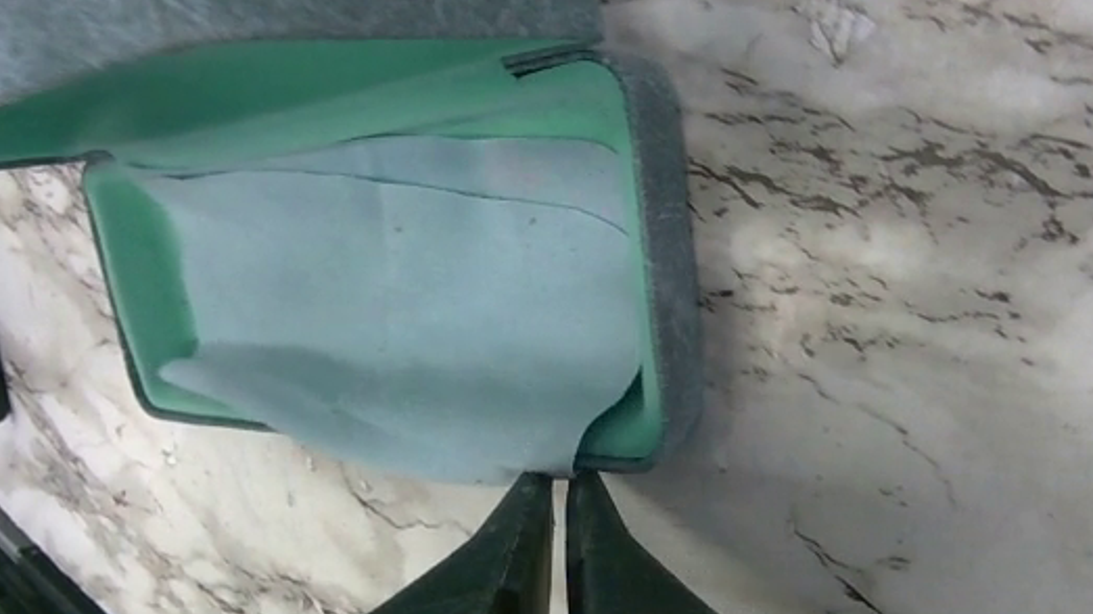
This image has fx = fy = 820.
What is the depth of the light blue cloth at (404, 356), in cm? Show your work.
Real size ~ 6.7 cm
Opposite edges: (377, 141), (419, 475)
Apparent size = sqrt((419 - 377)**2 + (475 - 141)**2) = 337 px
Depth = focal length * real size / apparent size = 820 * 6.7 / 337 = 16.3 cm
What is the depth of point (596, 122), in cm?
13.3
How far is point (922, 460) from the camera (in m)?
0.123
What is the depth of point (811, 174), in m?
0.121
